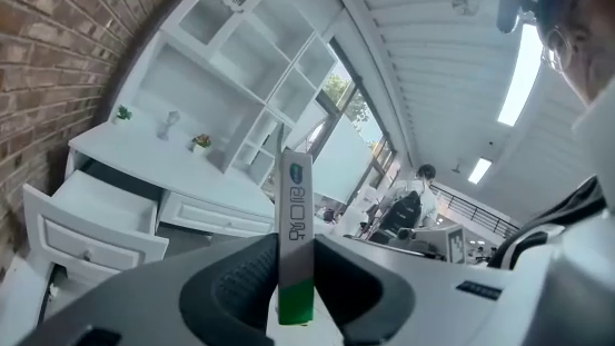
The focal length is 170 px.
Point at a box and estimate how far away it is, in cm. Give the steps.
Pixel: (293, 225)
Edges: (278, 238), (313, 238)
Apparent size = 313 - 278 = 35 px
True size ≈ 2.2 cm
Depth = focal length * true size / apparent size = 170 * 2.2 / 35 = 10.7 cm
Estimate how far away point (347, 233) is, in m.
2.549
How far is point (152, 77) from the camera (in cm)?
80.2
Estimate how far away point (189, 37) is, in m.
0.639
